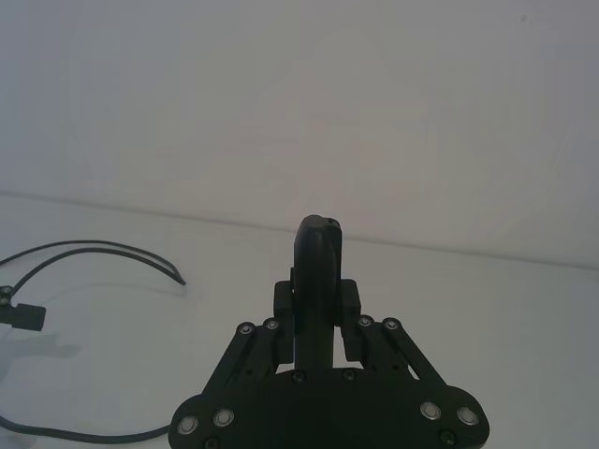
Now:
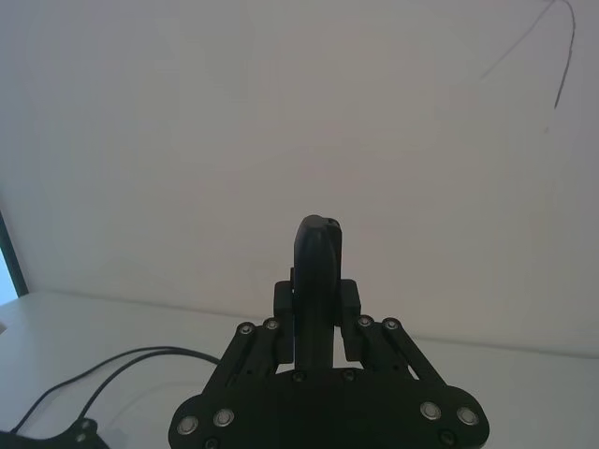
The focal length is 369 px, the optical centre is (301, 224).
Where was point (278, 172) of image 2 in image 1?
[233, 48]
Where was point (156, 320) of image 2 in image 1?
[89, 216]
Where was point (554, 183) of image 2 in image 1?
[523, 80]
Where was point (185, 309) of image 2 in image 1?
[123, 207]
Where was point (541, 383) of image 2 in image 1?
[481, 279]
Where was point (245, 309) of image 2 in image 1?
[190, 208]
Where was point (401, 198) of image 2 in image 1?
[367, 88]
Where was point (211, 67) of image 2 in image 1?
out of view
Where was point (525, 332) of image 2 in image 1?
[471, 237]
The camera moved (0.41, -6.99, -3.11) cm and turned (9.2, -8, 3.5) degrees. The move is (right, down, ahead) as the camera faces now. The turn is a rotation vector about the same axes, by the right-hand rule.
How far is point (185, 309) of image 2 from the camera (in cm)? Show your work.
Match in image 1: (123, 207)
Lens distortion: small
Without the rotation = (123, 207) rotated by (-9.2, 8, -3.5) degrees = (183, 275)
Parallax in y = 275 - 309 = -34 px
Pixels from centre = 275 - 224 = 51 px
Depth = (focal length × move down - pixels from centre × move ahead) / parallax = (369 × (-6.99) - 51 × (-3.11)) / (-34) = (-2579.31 - (-158.61)) / (-34) = -2420.7 / (-34) = 71.2 cm
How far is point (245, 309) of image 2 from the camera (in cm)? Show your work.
Match in image 1: (190, 208)
Lens distortion: small
Without the rotation = (190, 208) rotated by (-9.2, 8, -3.5) degrees = (245, 272)
Parallax in y = 272 - 309 = -37 px
Pixels from centre = 272 - 224 = 48 px
Depth = (focal length × move down - pixels from centre × move ahead) / parallax = (369 × (-6.99) - 48 × (-3.11)) / (-37) = (-2579.31 - (-149.28)) / (-37) = -2430.03 / (-37) = 65.7 cm
